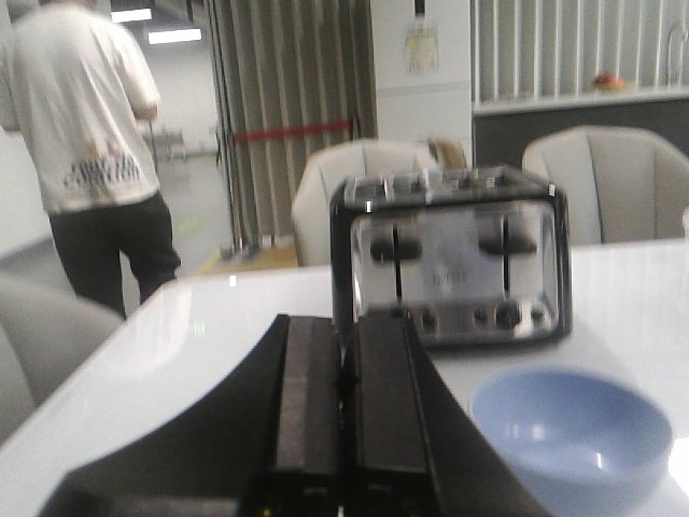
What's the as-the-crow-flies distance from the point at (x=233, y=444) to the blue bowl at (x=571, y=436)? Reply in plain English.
42.0 cm
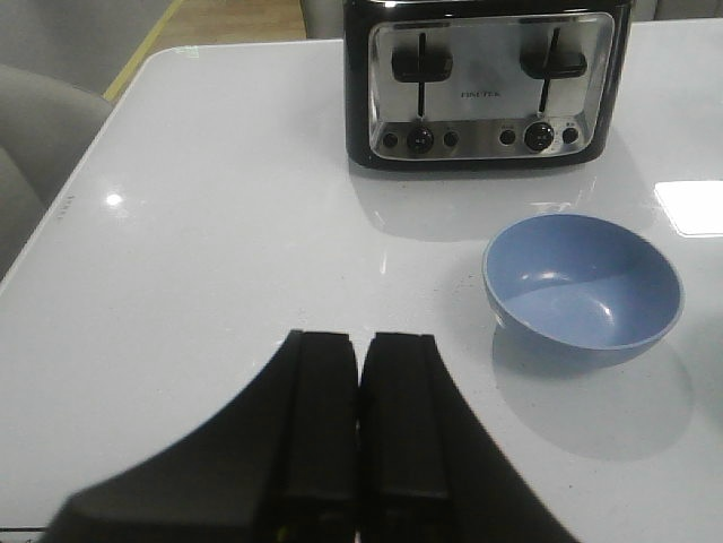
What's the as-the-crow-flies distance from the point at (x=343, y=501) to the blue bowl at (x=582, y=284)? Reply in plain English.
42.0 cm
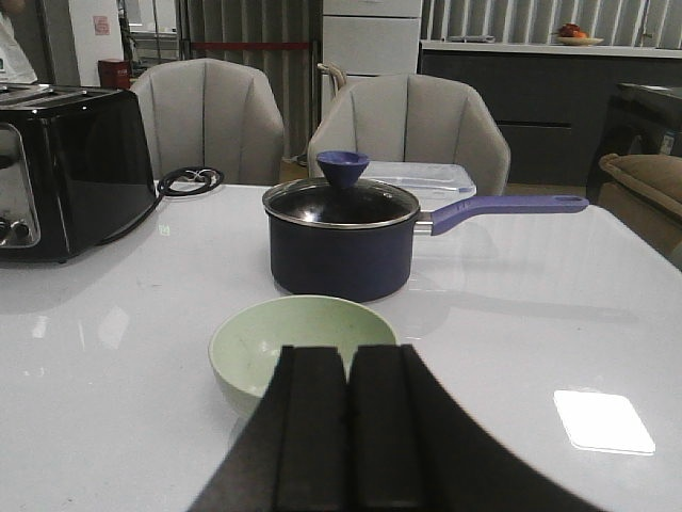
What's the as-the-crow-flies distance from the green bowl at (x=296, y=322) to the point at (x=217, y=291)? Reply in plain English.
15.6 cm
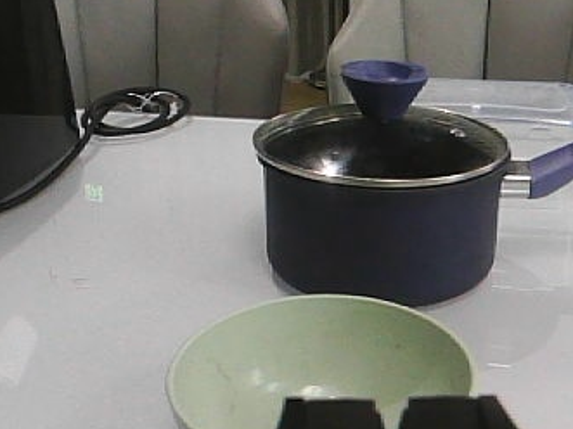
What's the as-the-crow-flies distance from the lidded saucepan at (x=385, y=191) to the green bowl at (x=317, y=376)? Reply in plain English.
12.0 cm
